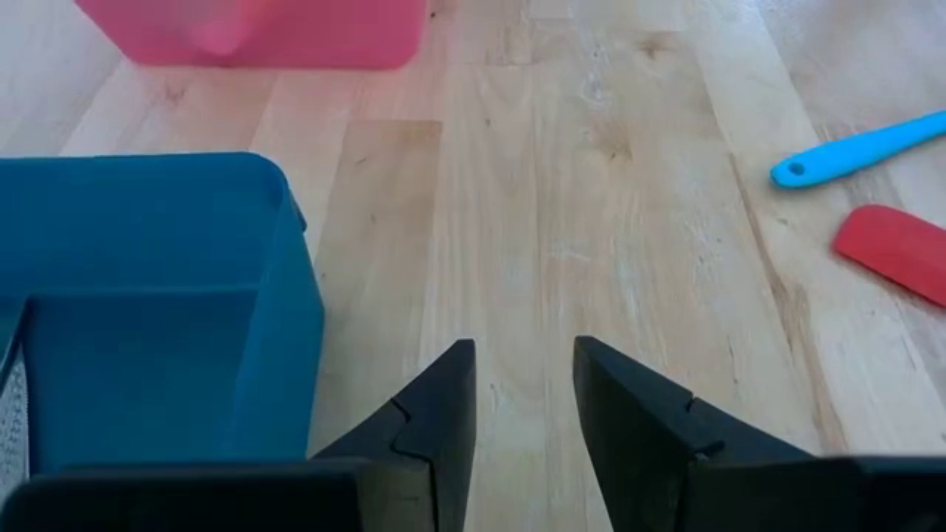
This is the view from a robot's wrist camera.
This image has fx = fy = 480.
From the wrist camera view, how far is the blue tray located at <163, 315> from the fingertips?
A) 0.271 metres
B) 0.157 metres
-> B
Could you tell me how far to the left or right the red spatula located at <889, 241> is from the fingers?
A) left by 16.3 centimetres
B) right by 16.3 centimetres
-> B
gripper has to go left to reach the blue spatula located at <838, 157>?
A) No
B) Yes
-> A
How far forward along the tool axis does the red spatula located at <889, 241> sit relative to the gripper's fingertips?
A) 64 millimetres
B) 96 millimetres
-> B
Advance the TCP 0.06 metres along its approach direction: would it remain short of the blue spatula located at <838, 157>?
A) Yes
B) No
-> A
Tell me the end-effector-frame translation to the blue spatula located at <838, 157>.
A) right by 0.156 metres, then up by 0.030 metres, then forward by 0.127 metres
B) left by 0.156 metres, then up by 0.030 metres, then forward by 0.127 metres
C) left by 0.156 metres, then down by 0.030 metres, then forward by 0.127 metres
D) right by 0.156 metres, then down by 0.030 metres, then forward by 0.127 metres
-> A
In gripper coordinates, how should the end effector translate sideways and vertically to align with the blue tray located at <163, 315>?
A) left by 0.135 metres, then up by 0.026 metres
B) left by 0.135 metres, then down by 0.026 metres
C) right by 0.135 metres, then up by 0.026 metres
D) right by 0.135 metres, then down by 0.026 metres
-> B
